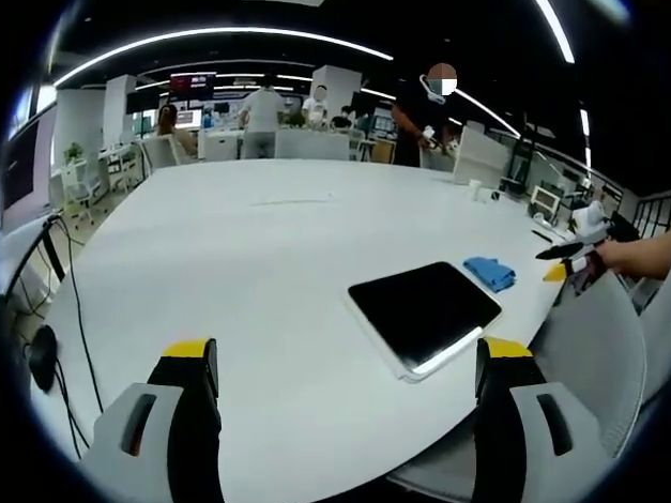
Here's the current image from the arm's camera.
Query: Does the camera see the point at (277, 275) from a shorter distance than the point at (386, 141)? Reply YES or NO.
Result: YES
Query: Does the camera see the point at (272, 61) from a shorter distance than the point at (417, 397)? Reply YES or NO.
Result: NO
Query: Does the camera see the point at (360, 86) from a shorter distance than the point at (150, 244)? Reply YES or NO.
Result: NO
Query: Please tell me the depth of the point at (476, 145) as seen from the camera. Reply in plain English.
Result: The point at (476, 145) lies at roughly 116.5 centimetres from the camera.
